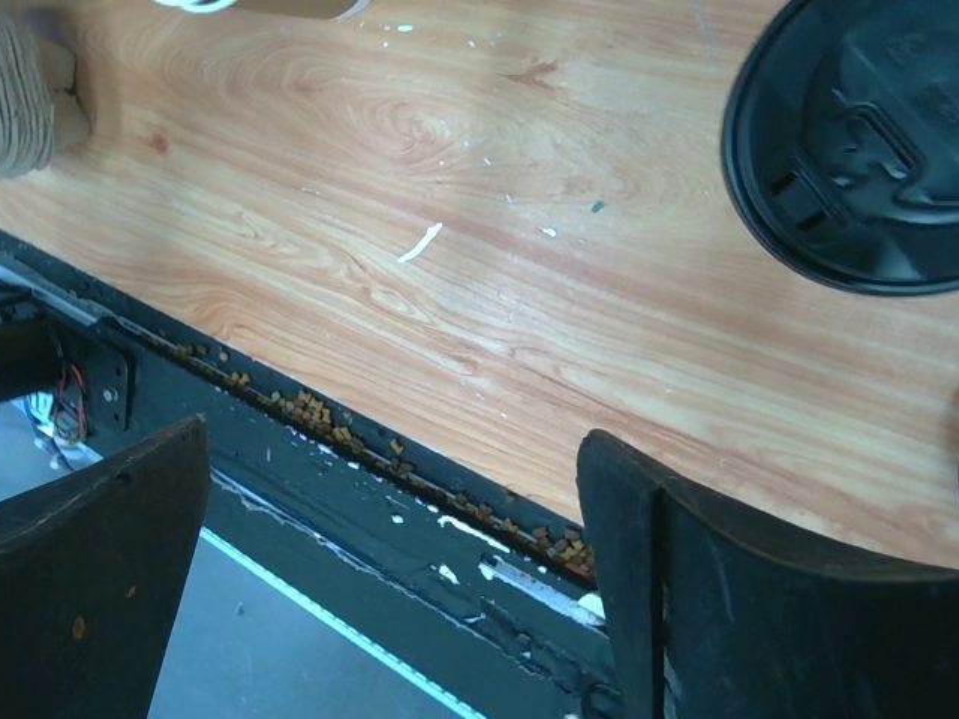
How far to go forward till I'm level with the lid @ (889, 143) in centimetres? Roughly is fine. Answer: 6cm
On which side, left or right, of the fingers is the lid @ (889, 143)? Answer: right
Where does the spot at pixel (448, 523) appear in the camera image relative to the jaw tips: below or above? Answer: below
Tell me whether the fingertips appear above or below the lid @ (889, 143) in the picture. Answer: below
